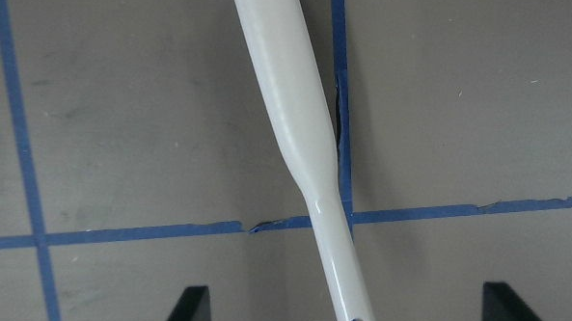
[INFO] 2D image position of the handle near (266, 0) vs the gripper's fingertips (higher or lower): Higher.
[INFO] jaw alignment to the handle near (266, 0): Left by 4.0 cm, up by 12.8 cm.
